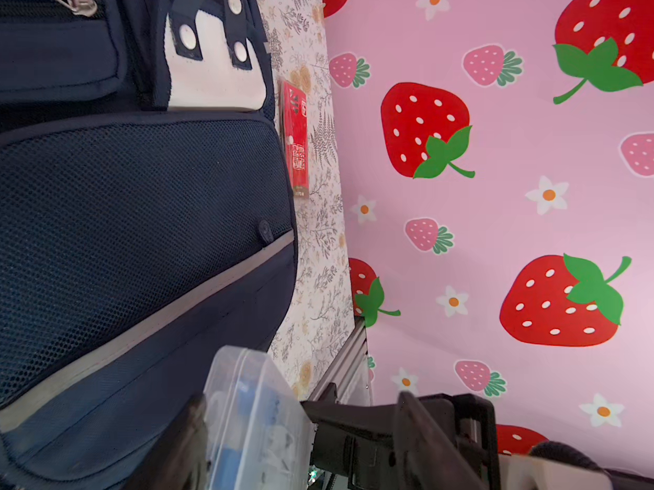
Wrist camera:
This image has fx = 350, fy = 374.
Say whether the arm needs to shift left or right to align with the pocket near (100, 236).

Left

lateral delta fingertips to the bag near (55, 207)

0.110 metres left

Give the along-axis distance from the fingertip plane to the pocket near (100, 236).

About 0.090 metres

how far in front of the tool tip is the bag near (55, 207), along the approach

About 0.081 metres

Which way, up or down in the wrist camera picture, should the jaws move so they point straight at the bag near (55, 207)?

Up

